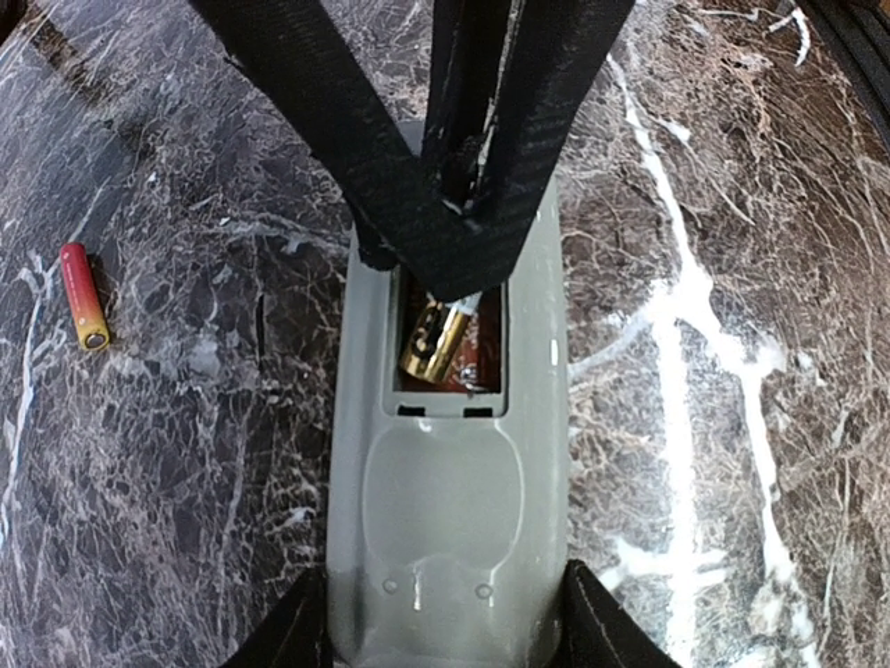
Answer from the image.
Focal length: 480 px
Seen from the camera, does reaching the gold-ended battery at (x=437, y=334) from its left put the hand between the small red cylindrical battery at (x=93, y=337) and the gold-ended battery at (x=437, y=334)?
yes
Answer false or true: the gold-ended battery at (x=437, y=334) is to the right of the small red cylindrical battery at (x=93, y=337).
true
